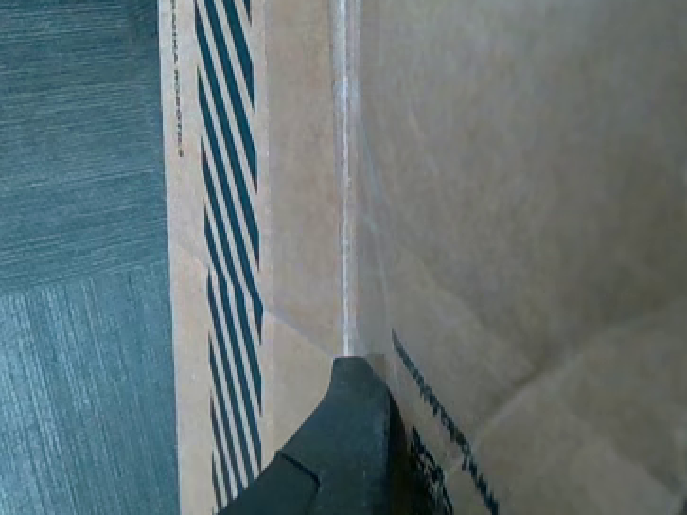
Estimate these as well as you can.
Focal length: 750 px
Question: Depth estimate for the spot at <127, 40>, please. Round it. Tell me briefly.
Answer: 11 in from the camera.

Question: What's the distance to the spot at <133, 281> from the camera position? Round it. Answer in a sentence.
Answer: I'd estimate 11 in.

Question: What is the distance between the spot at <133, 281> and the spot at <458, 476>, measured point to point? Round it. Answer in a sentence.
Answer: I get 8 in.

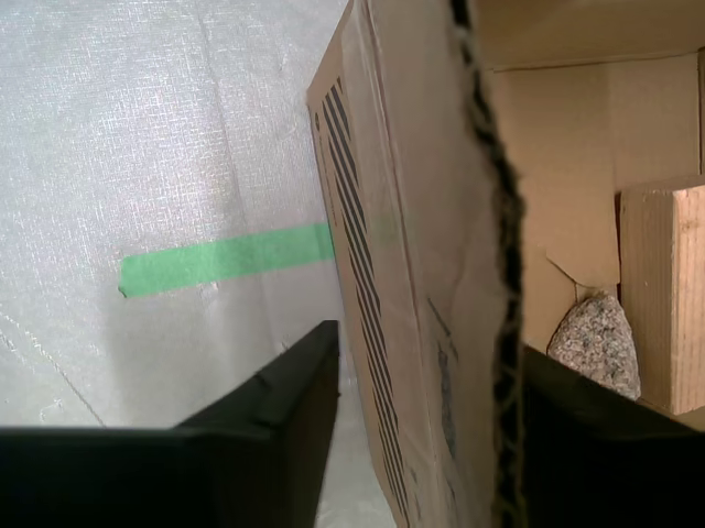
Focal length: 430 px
Question: Depth estimate for the spot at <138, 241>, please. Round it. Tell me briefly.
Answer: 6 in from the camera.

Question: What's the distance to the spot at <238, 62> from the camera position? Round it. Answer in a sentence.
Answer: I'd estimate 6 in.

Question: What is the distance between the spot at <312, 396> and the spot at <238, 62>, measured point to point? Round it. Answer in a sentence.
Answer: I get 5 in.

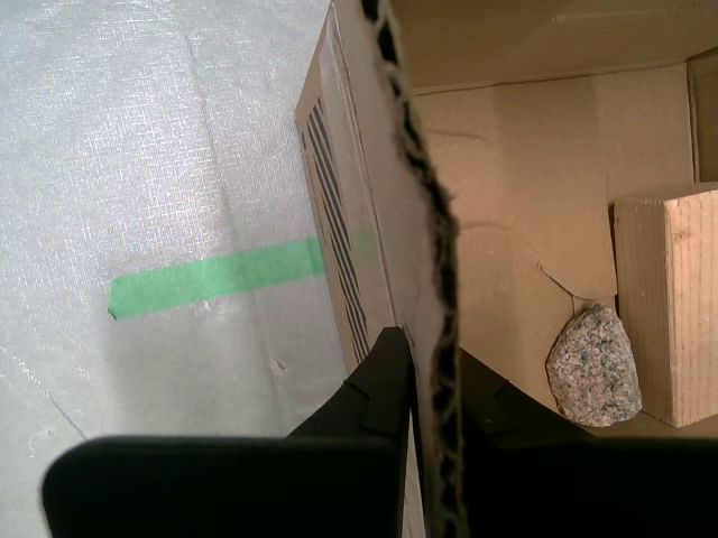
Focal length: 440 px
Question: Depth estimate for the spot at <44, 239>, please. Round it. Tell me briefly.
Answer: 6 in from the camera.

Question: What's the distance to the spot at <180, 247> from the camera position? Round it. Answer in a sentence.
Answer: I'd estimate 6 in.

Question: What is the distance between the spot at <230, 94> and the spot at <157, 105>, measured point to point? Round it. Answer in a sentence.
Answer: I get 1 in.

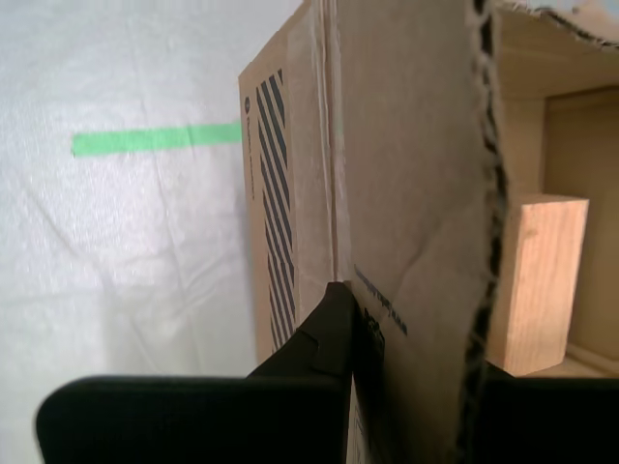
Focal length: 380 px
Question: Depth estimate for the spot at <342, 316>, please. Round it. Tell me briefly.
Answer: 3 in from the camera.

Question: What's the distance to the spot at <372, 316> from the camera position? Round it. Answer in a sentence.
Answer: I'd estimate 3 in.

Question: What is the distance between the spot at <342, 316> and the spot at <121, 405>, measured point to point? Round it. Answer in a sentence.
Answer: I get 2 in.

